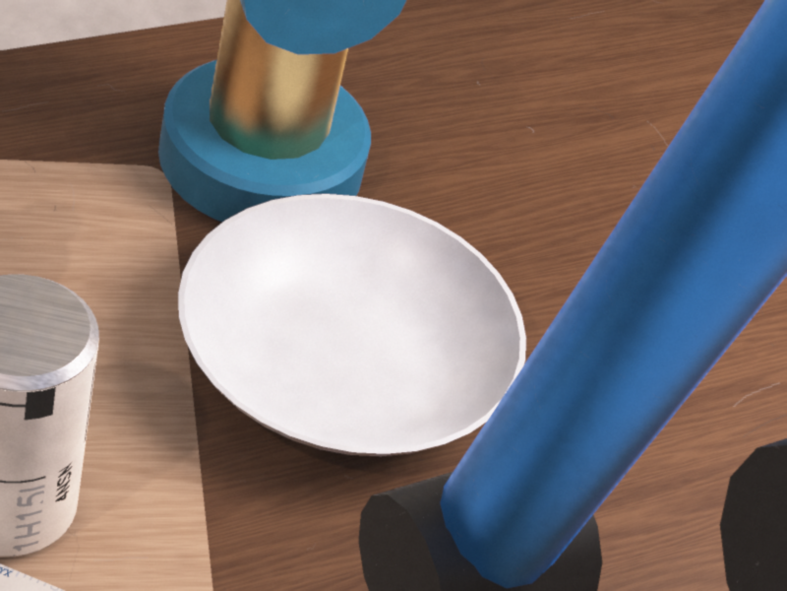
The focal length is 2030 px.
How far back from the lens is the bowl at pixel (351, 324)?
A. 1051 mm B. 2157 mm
A. 1051 mm
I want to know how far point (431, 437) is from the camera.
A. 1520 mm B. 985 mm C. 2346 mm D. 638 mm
B. 985 mm
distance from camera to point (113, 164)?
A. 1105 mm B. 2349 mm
A. 1105 mm
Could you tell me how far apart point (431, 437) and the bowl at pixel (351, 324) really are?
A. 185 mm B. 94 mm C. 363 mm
B. 94 mm
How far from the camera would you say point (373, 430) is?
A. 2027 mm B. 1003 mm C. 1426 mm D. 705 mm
B. 1003 mm
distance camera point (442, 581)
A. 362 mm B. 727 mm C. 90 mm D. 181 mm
B. 727 mm
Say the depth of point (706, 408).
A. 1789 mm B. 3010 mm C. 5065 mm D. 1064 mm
D. 1064 mm
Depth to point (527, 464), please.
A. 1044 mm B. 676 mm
B. 676 mm
